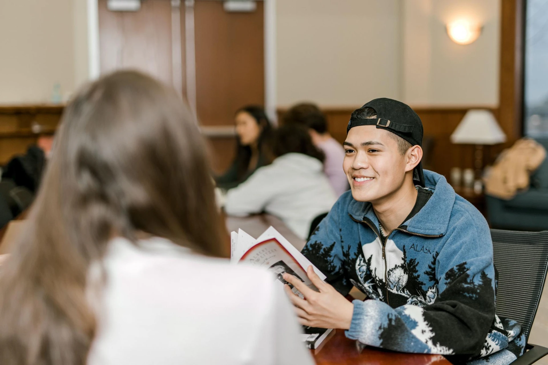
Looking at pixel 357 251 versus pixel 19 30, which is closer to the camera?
pixel 357 251

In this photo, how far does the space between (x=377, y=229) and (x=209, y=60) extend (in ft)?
21.6

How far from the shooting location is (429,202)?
1401 mm

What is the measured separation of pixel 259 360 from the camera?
0.68 meters

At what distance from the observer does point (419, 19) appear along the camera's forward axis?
7.71 m

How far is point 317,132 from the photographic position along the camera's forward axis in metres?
4.26

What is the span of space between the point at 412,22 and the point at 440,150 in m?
1.91

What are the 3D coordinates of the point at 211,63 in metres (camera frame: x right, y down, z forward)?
(-0.88, -1.69, 7.73)

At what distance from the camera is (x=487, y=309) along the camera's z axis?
47.5 inches

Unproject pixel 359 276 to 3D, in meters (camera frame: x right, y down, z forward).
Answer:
(0.24, 0.27, 1.55)

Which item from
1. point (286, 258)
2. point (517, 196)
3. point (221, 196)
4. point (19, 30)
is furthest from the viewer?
point (19, 30)

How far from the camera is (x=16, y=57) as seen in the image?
22.1ft

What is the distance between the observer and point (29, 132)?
6.50 m

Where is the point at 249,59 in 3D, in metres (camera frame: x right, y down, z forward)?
(-0.35, -1.77, 7.84)

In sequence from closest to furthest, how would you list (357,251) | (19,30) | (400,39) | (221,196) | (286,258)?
(286,258)
(357,251)
(221,196)
(19,30)
(400,39)

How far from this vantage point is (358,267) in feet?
5.10

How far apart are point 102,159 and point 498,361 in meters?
1.11

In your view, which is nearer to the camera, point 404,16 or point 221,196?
point 221,196

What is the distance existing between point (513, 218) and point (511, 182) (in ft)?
1.16

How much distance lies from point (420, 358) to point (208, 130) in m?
6.74

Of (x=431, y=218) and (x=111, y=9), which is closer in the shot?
(x=431, y=218)

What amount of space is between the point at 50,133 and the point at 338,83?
3978mm

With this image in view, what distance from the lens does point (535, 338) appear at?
3049 millimetres
